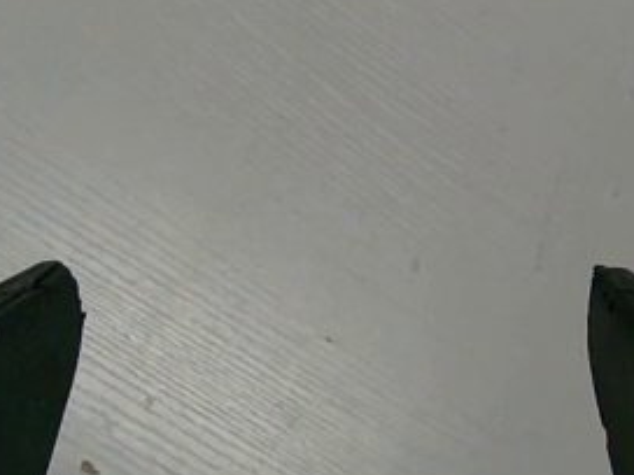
1. Along the viewing direction, how far away is pixel x=455, y=180?
0.408 metres.
2. Distance from camera to pixel x=96, y=329: does it exceed 0.2 metres? Answer yes or no.
Yes.
3. Is pixel x=523, y=217 nearer the camera than pixel x=143, y=154 is? Answer yes or no.
No.
4. Estimate, in the real 3D scene, the distance from pixel x=458, y=266 to pixel x=455, y=180.
0.040 metres.
5. Give me the range from the camera to pixel x=259, y=129.
0.378 metres.
6. Let me know the depth of pixel x=458, y=266.
0.397 metres.
7. Need depth of pixel x=220, y=268 from the camera.
0.358 metres.
8. I want to know how far pixel x=259, y=129 is from pixel x=220, y=268.
0.062 metres.
